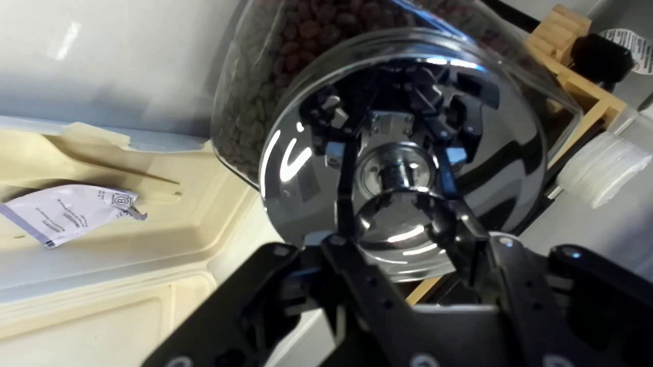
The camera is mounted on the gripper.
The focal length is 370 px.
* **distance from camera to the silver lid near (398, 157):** 17.3 centimetres
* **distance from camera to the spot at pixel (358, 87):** 16.7 centimetres
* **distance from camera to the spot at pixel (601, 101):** 29.2 centimetres
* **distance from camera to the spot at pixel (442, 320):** 9.2 centimetres
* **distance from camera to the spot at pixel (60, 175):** 22.4 centimetres
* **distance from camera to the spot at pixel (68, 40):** 18.8 centimetres
